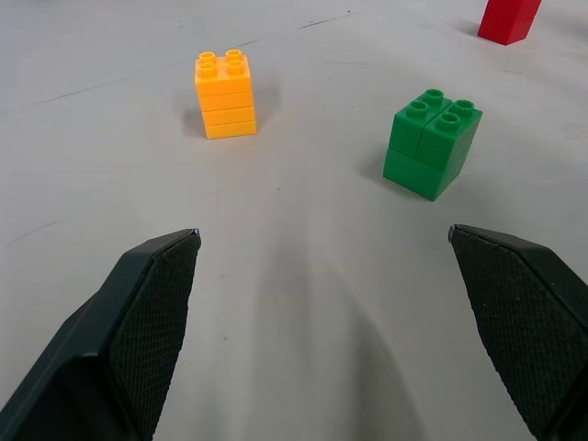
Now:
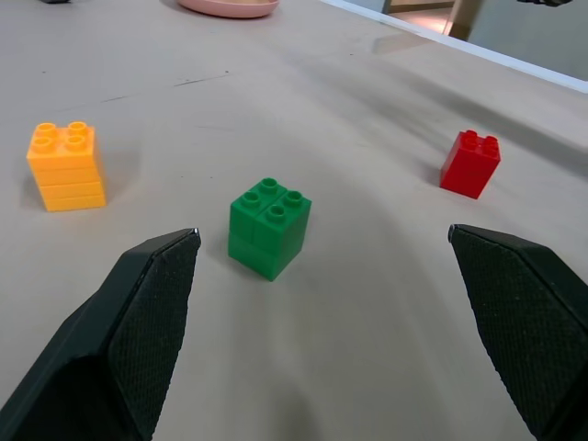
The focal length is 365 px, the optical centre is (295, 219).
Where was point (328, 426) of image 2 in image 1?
hidden
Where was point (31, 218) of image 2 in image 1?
[194, 144]
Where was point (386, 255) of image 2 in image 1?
[563, 179]
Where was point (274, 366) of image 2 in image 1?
[448, 278]
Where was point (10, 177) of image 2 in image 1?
[171, 112]
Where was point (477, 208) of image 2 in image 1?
out of view
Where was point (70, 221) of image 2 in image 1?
[227, 147]
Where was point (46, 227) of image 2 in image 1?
[207, 151]
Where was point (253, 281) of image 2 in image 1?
[412, 201]
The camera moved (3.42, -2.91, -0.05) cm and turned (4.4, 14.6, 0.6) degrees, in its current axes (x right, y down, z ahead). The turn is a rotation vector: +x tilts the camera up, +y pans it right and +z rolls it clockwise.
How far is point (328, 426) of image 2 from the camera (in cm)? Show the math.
Same point in image 1: hidden, so can't triangulate
Depth: about 14.5 cm
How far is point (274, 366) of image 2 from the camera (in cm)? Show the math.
Same point in image 1: (448, 278)
Lens distortion: small
Corrected for the turn = (448, 278) rotated by (-4.4, -14.6, -0.6) degrees = (349, 301)
Disparity in x = 349 - 274 = 75 px
Pixels from centre = 349 - 295 = 54 px
Depth = (focal length * move right - pixels from centre * move ahead) / disparity = (365 * 3.42 - 54 * (-0.05)) / 75 = (1248.3 - (-2.7)) / 75 = 1251 / 75 = 16.7 cm
